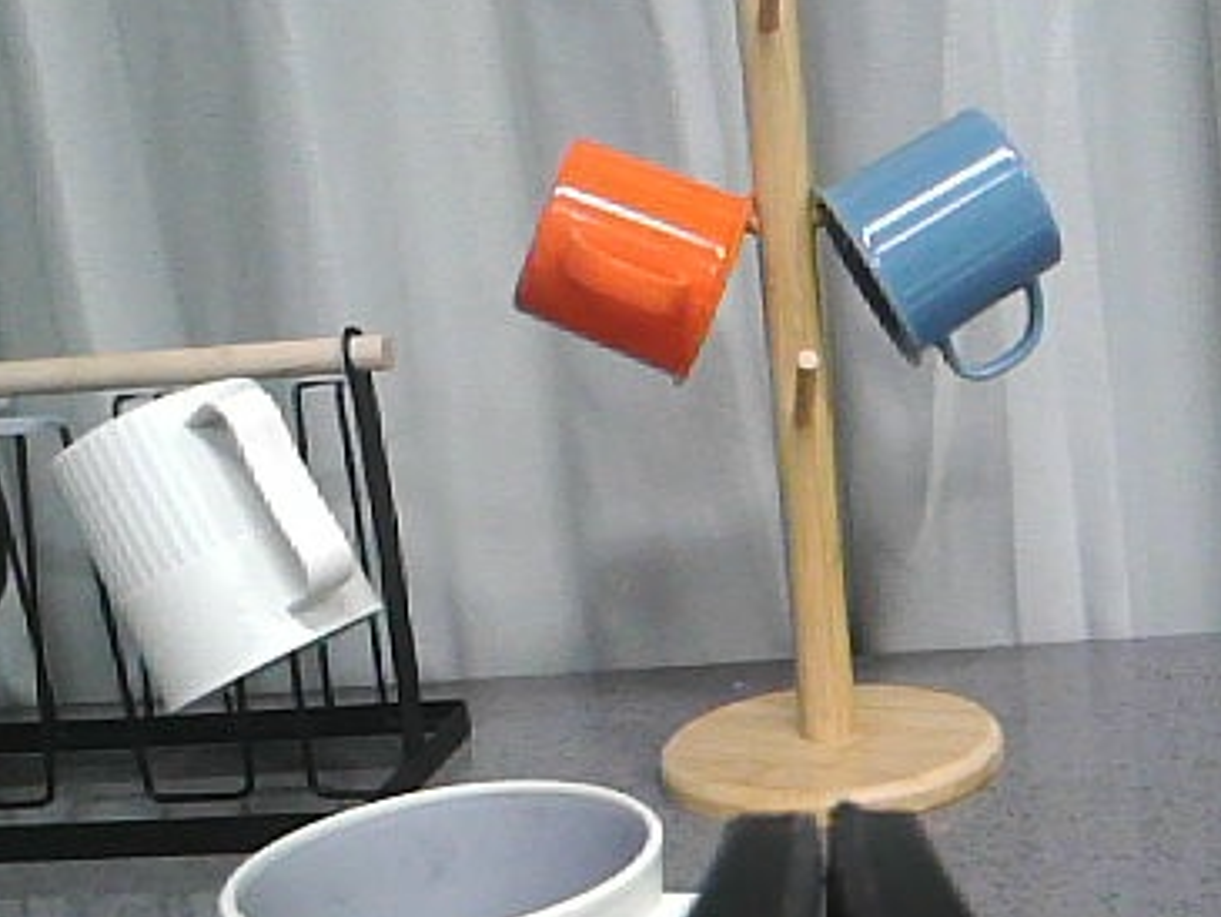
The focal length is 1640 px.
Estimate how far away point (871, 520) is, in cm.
78.8
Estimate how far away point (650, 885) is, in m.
0.306
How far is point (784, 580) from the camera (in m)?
0.803
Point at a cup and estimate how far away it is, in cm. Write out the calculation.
Position in the image: (941, 229)
Opposite edges: (872, 304), (1046, 205)
Size in the image = sqrt((1046 - 872)**2 + (304 - 205)**2) = 200 px
Real size ~ 7.3 cm
Depth = focal length * real size / size in the image = 1640 * 7.3 / 200 = 59.9 cm
